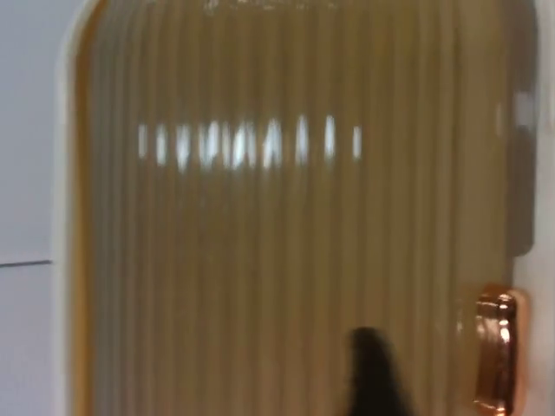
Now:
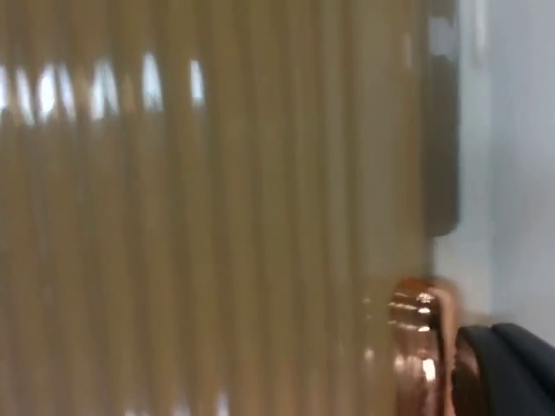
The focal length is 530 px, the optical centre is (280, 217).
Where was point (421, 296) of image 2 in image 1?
[501, 296]
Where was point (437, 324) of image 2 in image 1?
[513, 316]
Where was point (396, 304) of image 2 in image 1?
[482, 303]
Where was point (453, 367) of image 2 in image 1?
[525, 351]
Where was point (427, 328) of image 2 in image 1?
[506, 322]
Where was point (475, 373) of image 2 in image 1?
on the gripper
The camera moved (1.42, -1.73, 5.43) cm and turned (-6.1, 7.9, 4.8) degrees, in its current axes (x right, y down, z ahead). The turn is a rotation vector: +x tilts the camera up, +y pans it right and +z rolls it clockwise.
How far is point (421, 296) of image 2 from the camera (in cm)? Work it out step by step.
Same point in image 1: (501, 296)
Lens distortion: small
With the camera's turn undone = (501, 296) rotated by (6.1, -7.9, -4.8) degrees = (421, 222)
Disparity in y = 222 − 296 = -74 px
Pixels from centre = 222 − 217 = 5 px
Depth = (focal length × move down − pixels from centre × move ahead) / disparity = (530 × (-1.73) − 5 × 5.43) / (-74) = (-916.9 − 27.15) / (-74) = -944.05 / (-74) = 12.8 cm
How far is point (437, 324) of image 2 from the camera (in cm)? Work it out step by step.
Same point in image 1: (513, 316)
Lens distortion: small
With the camera's turn undone = (513, 316) rotated by (6.1, -7.9, -4.8) degrees = (433, 240)
Disparity in y = 240 − 324 = -84 px
Pixels from centre = 240 − 217 = 23 px
Depth = (focal length × move down − pixels from centre × move ahead) / disparity = (530 × (-1.73) − 23 × 5.43) / (-84) = (-916.9 − 124.89) / (-84) = -1041.79 / (-84) = 12.4 cm
